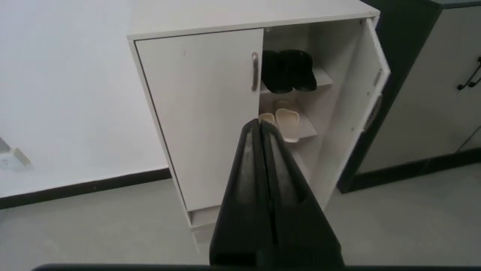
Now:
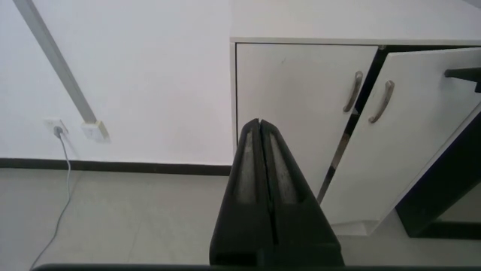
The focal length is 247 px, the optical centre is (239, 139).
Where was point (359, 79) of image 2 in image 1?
[256, 59]
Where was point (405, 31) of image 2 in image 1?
[283, 13]
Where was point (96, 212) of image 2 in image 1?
[31, 249]
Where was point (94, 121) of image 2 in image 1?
[7, 149]
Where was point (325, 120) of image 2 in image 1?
[240, 102]
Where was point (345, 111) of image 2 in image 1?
[253, 90]
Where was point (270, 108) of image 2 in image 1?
[186, 99]
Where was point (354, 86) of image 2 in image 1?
[253, 66]
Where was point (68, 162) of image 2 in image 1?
out of view
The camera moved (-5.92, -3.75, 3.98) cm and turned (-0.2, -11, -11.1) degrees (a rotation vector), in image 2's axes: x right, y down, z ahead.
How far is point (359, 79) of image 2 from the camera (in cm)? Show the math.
In image 1: (256, 59)
Lens distortion: small
With the camera's turn undone = (256, 59) rotated by (0.2, 11, 11.1) degrees = (321, 65)
Shift in x = 321 - 359 = -38 px
Pixels from centre = 321 - 239 = 82 px
Depth = (focal length * move right - pixels from centre * move ahead) / shift = (247 * (-5.92) - 82 * 3.98) / (-38) = (-1462.24 - 326.36) / (-38) = -1788.6 / (-38) = 47.1 cm
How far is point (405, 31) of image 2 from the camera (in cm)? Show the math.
In image 1: (283, 13)
Lens distortion: small
With the camera's turn undone = (283, 13) rotated by (0.2, 11, 11.1) degrees = (360, 20)
Shift in x = 360 - 405 = -45 px
Pixels from centre = 360 - 239 = 121 px
Depth = (focal length * move right - pixels from centre * move ahead) / shift = (247 * (-5.92) - 121 * 3.98) / (-45) = (-1462.24 - 481.58) / (-45) = -1943.82 / (-45) = 43.2 cm
